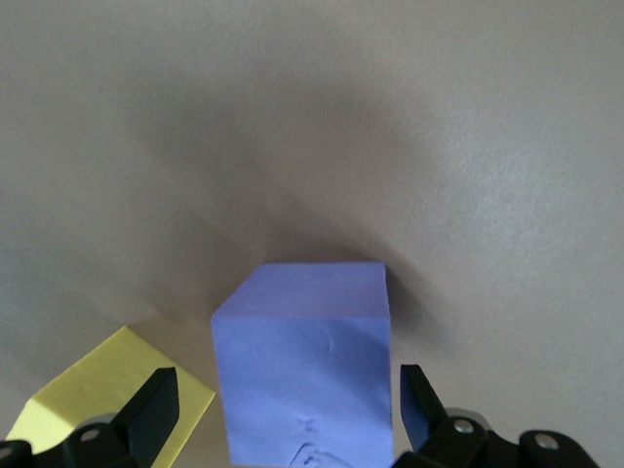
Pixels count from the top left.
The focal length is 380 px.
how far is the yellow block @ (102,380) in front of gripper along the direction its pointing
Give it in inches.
0.2 inches
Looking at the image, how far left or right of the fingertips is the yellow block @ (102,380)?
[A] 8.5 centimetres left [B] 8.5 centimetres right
A
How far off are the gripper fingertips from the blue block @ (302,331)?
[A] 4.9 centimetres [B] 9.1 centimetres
A
